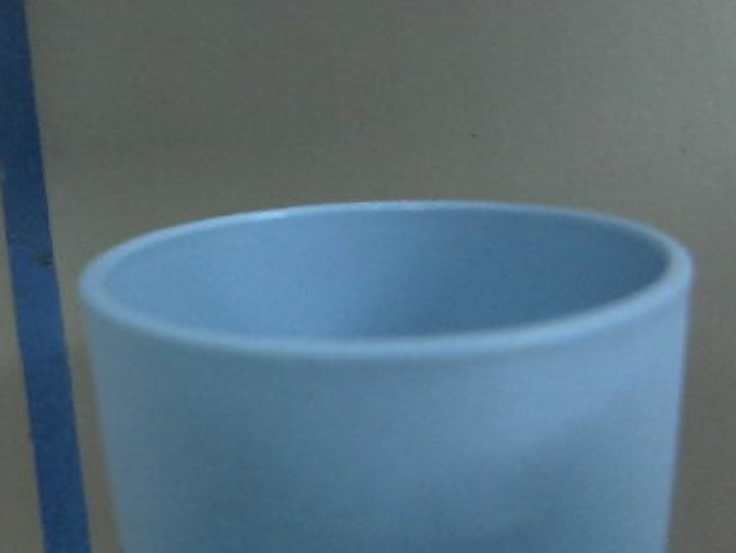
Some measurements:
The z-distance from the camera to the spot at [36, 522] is 0.19 metres.
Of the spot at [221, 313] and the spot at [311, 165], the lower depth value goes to the spot at [221, 313].
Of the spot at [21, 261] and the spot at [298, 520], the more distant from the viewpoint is the spot at [21, 261].
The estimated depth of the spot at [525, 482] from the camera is 0.12 metres.
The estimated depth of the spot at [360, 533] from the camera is 0.11 metres.
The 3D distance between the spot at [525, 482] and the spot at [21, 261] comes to 0.13 metres.
